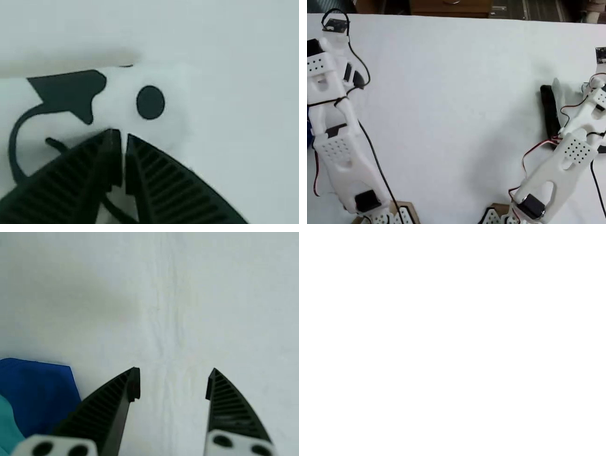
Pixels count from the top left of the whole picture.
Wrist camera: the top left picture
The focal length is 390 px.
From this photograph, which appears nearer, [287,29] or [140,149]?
[140,149]

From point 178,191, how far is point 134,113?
44mm

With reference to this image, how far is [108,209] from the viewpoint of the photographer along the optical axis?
14.1 centimetres

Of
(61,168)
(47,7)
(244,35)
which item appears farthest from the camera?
(244,35)

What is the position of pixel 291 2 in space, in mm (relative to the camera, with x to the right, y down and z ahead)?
(64, -49, 174)

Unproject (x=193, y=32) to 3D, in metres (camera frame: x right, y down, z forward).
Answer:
(0.018, -0.033, 0.156)

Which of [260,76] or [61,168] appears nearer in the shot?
[61,168]

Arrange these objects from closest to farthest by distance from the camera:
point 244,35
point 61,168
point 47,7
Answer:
point 61,168 → point 47,7 → point 244,35

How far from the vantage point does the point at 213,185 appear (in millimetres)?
157

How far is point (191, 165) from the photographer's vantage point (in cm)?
15.4

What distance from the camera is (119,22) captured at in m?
0.146

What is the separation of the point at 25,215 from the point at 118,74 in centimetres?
6.3

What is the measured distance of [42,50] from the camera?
136 millimetres

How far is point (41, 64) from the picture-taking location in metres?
0.136

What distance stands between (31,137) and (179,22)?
7.2cm

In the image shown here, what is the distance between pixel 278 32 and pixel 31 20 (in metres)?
0.105

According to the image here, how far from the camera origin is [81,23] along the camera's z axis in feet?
0.463

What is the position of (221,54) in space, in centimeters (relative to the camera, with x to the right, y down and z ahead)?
(3.0, -2.4, 16.0)

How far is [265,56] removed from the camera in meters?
0.168

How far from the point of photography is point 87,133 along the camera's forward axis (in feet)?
0.458

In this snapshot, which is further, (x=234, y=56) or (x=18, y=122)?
(x=234, y=56)

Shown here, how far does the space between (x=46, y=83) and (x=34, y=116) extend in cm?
1.2

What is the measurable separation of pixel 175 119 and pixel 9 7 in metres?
0.074
